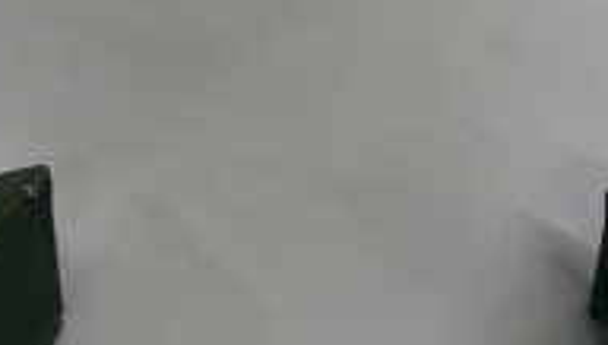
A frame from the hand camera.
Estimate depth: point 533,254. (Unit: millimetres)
109 millimetres.
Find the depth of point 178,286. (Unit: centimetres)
10.4 centimetres.
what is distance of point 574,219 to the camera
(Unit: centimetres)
11.2 centimetres.
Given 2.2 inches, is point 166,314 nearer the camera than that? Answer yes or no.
No.
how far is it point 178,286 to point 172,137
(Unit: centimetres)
2.6 centimetres.
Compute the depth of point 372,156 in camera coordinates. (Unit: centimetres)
11.5 centimetres.
